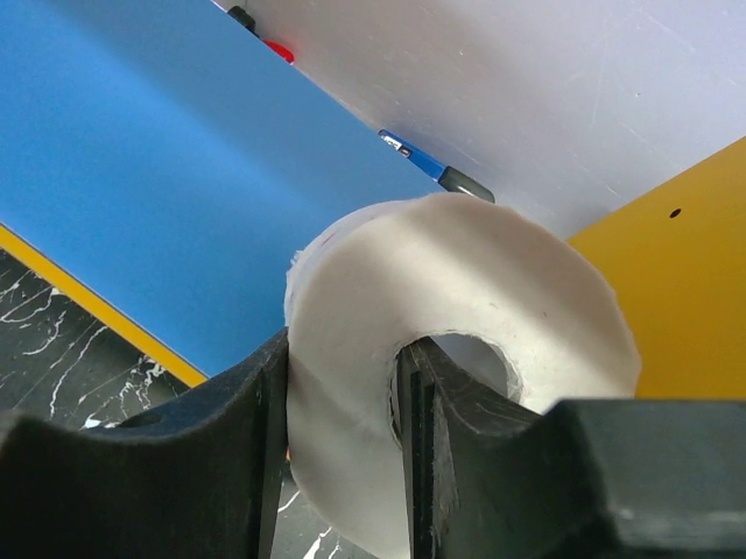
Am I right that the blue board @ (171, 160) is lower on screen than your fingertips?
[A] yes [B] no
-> B
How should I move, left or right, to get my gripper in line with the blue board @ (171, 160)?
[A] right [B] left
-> B
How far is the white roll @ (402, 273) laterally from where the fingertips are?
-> right: 1.6 cm
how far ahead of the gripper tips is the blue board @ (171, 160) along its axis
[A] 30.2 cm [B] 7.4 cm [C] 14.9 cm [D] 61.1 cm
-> C
